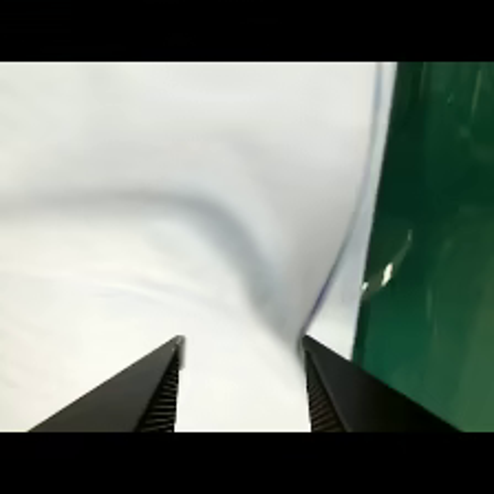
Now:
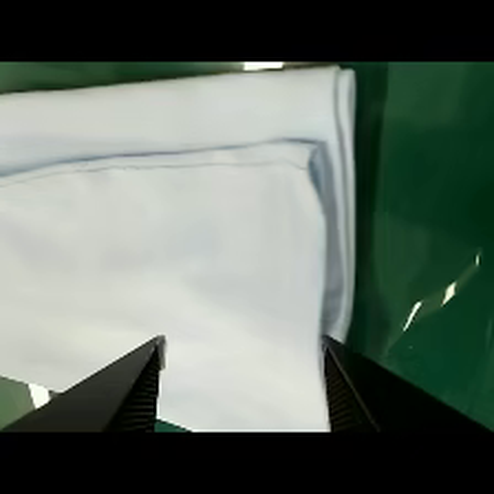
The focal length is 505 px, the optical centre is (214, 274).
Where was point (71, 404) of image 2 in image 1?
on the gripper
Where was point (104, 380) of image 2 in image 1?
on the gripper
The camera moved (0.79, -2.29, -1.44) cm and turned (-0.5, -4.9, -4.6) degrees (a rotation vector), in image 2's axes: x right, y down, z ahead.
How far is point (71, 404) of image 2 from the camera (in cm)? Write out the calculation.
Same point in image 1: it moves with the camera, so can't triangulate
Estimated depth ≈ 11.3 cm
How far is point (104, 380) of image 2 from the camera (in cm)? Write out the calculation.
Same point in image 1: it moves with the camera, so can't triangulate
Estimated depth ≈ 12.7 cm
